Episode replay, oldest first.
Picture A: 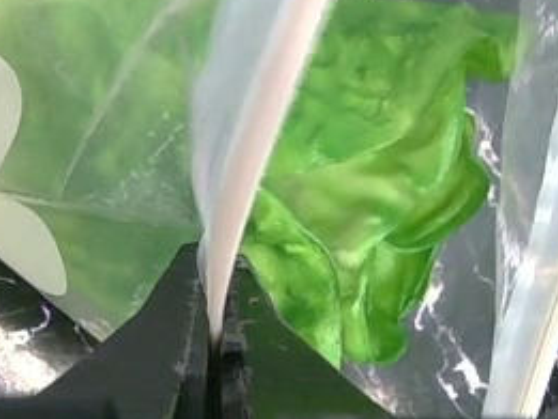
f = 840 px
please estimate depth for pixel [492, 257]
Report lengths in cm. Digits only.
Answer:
37.2
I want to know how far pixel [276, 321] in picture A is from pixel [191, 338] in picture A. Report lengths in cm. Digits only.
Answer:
1.3
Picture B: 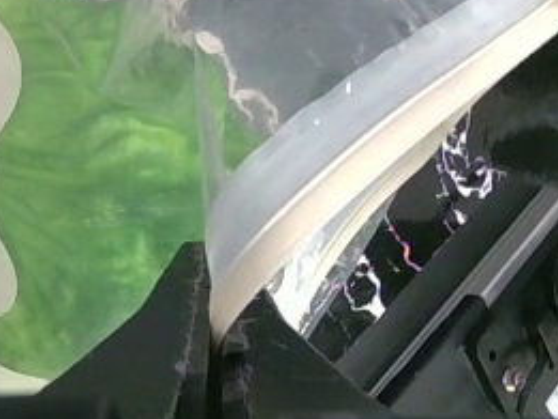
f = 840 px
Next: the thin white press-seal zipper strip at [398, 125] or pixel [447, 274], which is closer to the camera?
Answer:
thin white press-seal zipper strip at [398, 125]
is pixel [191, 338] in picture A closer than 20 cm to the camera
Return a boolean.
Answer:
True
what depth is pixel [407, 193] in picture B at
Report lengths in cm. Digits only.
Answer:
46.7
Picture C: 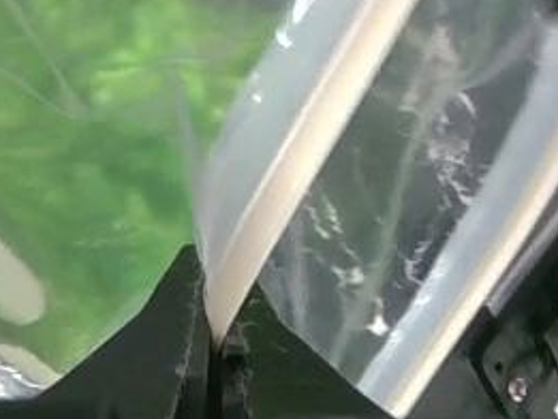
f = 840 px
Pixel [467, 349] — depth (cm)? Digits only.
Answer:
48.4
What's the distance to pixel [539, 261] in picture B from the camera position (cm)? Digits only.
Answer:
52.5
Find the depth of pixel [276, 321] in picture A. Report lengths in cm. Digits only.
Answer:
10.5
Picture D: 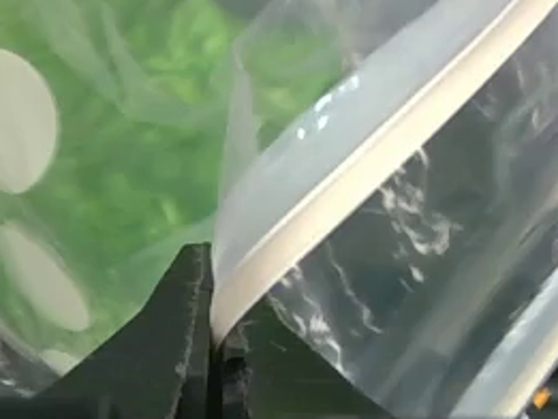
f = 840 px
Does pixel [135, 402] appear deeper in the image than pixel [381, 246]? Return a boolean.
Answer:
False
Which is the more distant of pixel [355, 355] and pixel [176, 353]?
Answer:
pixel [355, 355]
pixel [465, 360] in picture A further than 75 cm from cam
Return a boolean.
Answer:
False
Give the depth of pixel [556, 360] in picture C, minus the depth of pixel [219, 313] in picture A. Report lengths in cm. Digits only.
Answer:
41.3
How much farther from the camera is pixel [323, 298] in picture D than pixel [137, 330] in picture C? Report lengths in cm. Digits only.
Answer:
34.5
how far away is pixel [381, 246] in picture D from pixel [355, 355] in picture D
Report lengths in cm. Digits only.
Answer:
6.2
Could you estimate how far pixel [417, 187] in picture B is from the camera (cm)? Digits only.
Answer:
47.2
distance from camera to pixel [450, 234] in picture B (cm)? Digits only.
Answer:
48.8
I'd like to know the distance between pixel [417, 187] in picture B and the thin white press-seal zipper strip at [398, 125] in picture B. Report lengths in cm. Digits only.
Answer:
35.2
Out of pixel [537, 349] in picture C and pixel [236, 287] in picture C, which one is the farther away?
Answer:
pixel [537, 349] in picture C
